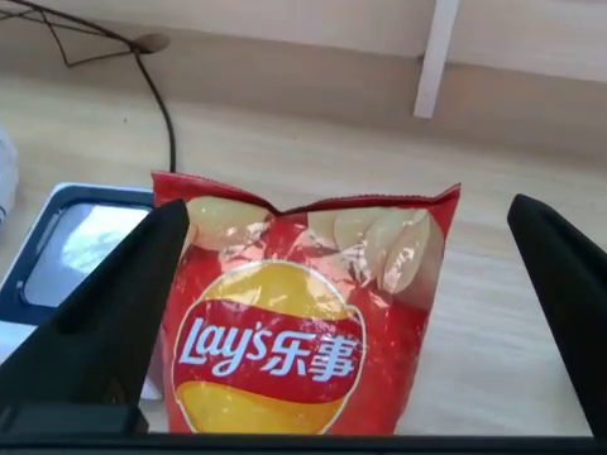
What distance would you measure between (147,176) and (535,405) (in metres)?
0.348

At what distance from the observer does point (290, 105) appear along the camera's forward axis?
1.431ft

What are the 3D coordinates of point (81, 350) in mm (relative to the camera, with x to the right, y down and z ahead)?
(-39, 22, 74)

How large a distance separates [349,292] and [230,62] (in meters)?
0.394

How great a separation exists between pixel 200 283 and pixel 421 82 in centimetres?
29.3

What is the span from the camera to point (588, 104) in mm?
392

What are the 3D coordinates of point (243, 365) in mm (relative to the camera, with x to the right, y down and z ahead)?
(-23, 54, 165)

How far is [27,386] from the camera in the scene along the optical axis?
68 mm

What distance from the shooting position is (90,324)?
3.22 inches

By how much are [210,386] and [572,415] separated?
21.4 centimetres

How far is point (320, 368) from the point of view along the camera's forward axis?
6.37 inches

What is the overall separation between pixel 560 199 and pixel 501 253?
0.082 meters

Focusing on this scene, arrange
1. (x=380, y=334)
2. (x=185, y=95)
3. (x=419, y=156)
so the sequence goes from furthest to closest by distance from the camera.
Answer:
(x=185, y=95)
(x=419, y=156)
(x=380, y=334)

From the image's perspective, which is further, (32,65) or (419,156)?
(32,65)

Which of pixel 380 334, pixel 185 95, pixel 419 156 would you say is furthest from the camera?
pixel 185 95

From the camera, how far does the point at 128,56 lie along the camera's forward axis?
19.74 inches

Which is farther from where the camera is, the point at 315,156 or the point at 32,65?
the point at 32,65

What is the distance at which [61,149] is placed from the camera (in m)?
0.409

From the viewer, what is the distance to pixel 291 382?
0.160 meters

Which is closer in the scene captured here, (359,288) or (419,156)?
(359,288)

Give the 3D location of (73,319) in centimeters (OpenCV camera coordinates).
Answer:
(-4.4, 1.8, 8.1)

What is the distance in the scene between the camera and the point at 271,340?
0.168 metres

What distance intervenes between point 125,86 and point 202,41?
11.1cm
